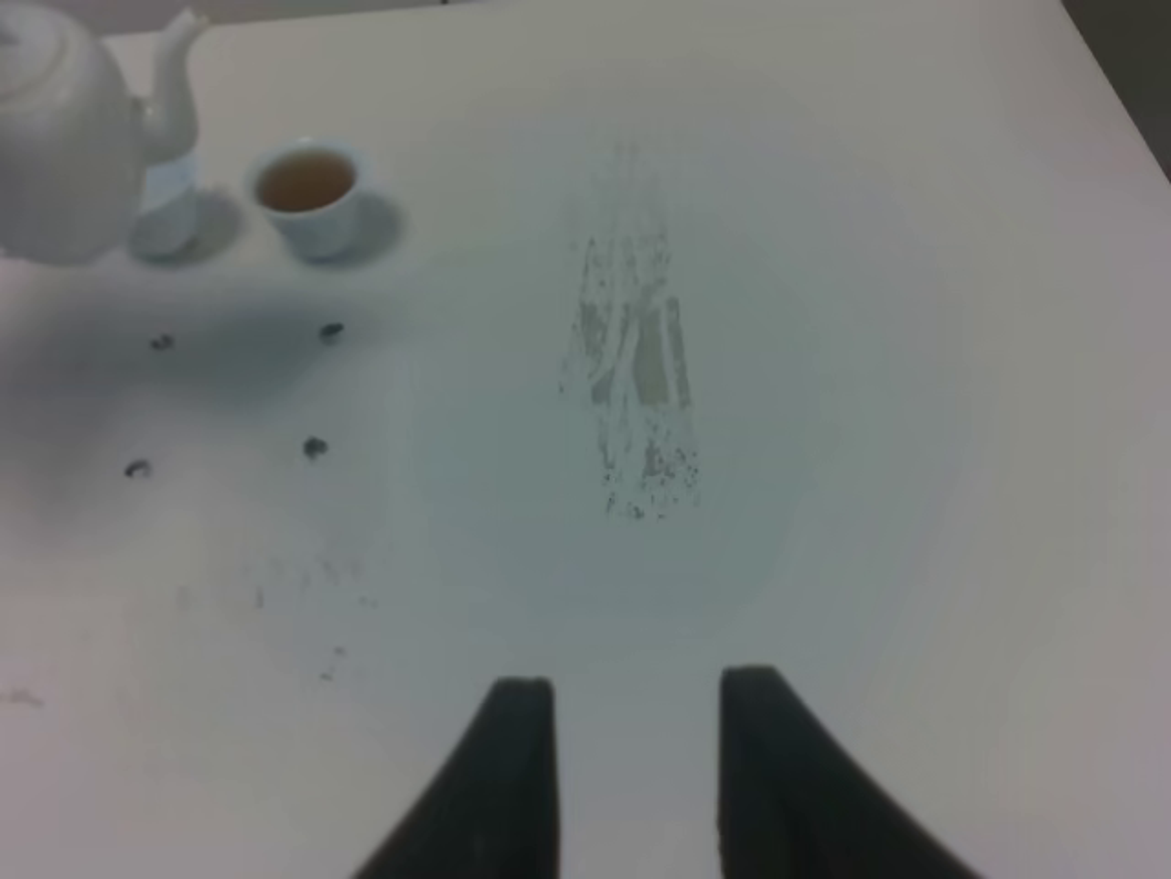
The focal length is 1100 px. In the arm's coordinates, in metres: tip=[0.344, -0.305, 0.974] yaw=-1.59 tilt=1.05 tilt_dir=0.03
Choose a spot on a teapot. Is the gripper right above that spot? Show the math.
Teapot: at (64, 138)
Going straight down, the gripper lands: below the image
Gap right in the image ≈ -0.186 m
Gap up in the image ≈ 0.265 m
Image right, in the arm's axes = (cos(yaw), sin(yaw)) = (cos(-1.59), sin(-1.59)) = (-0.019, -1.000)
Image up, in the arm's axes = (-sin(yaw), cos(yaw)) = (1.000, -0.019)
Move = gap right × image right + gap up × image up = -0.186 × (-0.019, -1.000) + 0.265 × (1.000, -0.019) = (0.269, 0.181) m
Target = tip + move = (0.344, -0.305) + (0.269, 0.181) = (0.613, -0.124) m
Length of the move = √(0.269² + 0.181²) = 0.324 m
Lined up (within 0.02 m)? 0.324 ≥ 0.02, so no
